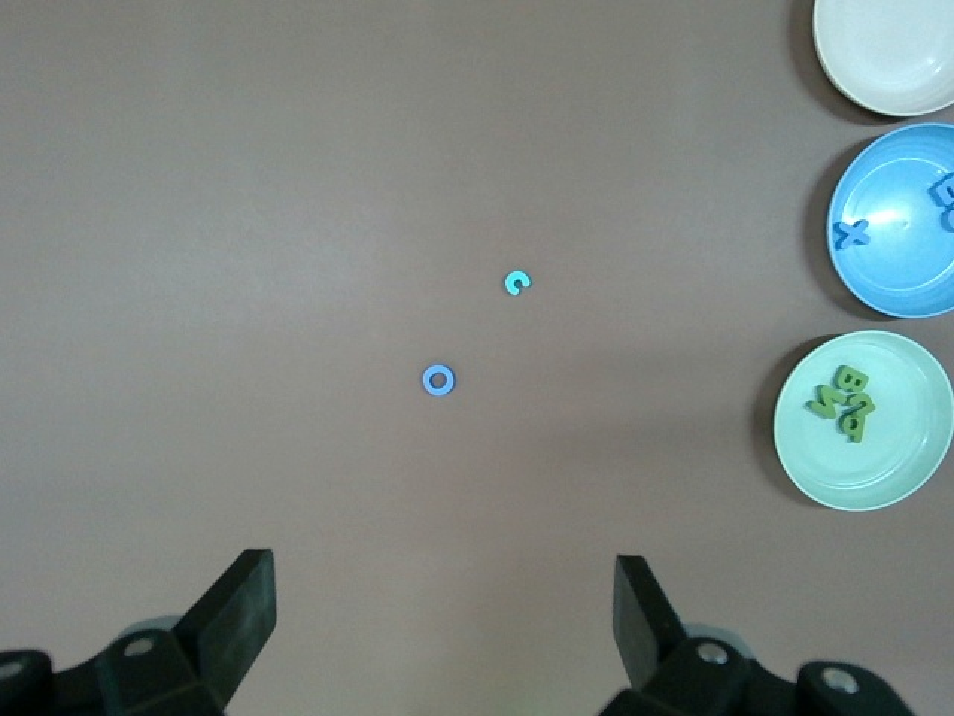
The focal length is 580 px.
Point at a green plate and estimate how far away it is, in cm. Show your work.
Location: (869, 470)
Endpoints: (863, 331), (863, 509)
Size in pixels = 509 - 331 = 178 px
Physical size ≈ 19.7 cm
Depth = focal length · physical size / size in pixels = 580 · 19.7 / 178 = 64.2 cm
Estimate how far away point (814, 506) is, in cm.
65.2
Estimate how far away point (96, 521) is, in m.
0.630
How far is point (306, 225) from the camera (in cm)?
60.2
